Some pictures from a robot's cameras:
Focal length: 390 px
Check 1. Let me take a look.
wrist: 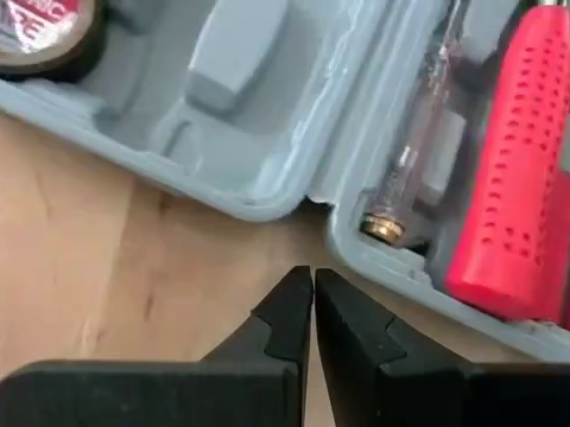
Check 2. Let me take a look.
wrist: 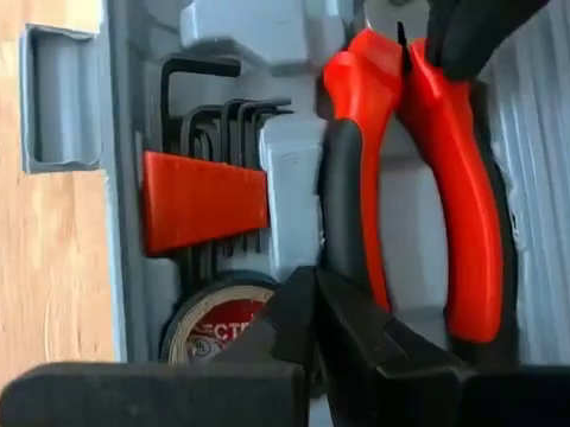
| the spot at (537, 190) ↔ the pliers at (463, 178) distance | 2.1 cm. |
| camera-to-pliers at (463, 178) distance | 10.8 cm. |
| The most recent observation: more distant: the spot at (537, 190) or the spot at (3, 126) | The spot at (3, 126). |
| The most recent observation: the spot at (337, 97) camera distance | 10.9 cm. |
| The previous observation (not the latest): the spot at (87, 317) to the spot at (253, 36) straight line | 9.3 cm. |
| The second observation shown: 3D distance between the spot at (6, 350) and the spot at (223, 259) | 8.2 cm. |
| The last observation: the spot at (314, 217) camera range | 10.5 cm. |
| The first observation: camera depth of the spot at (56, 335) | 10.3 cm. |
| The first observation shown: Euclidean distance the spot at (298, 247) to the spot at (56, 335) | 7.2 cm. |
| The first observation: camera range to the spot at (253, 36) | 11.2 cm. |
